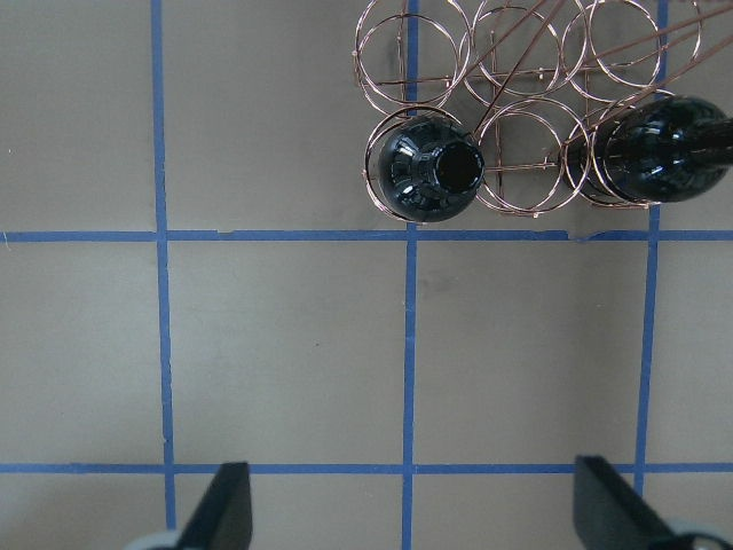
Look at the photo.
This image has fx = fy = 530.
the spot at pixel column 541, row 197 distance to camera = 20.2 inches.
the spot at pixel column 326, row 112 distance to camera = 19.9 inches.
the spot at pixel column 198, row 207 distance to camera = 20.3 inches.
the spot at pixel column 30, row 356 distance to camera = 20.9 inches.
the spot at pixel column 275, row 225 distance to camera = 20.3 inches.
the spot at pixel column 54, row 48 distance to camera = 19.6 inches.
